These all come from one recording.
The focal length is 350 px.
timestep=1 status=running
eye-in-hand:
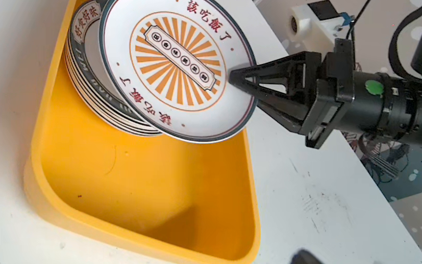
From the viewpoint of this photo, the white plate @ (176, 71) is 364mm away.
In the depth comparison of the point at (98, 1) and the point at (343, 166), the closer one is the point at (98, 1).
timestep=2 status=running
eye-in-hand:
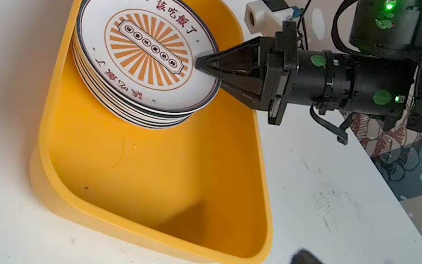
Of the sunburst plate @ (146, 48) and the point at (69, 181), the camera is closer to the point at (69, 181).
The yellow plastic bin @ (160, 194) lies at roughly 397mm from the camera.
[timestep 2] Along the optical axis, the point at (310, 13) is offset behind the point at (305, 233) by 302mm.
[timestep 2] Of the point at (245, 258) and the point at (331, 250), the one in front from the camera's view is the point at (245, 258).
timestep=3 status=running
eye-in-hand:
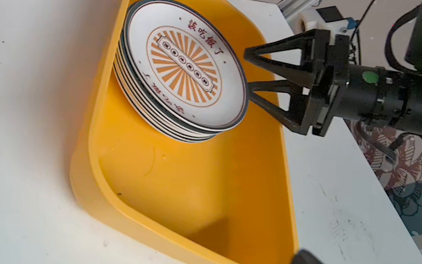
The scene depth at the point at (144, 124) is 410mm.
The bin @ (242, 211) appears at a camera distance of 457mm.
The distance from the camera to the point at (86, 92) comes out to 369mm.
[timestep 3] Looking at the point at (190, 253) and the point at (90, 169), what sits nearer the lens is the point at (90, 169).
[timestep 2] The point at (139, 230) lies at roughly 280mm from the camera.
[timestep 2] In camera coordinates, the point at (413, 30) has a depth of 360mm.
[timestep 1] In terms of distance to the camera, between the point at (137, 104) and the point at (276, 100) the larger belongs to the point at (276, 100).
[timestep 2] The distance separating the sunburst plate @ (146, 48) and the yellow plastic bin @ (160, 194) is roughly 157mm.
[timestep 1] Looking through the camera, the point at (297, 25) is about 423mm away.
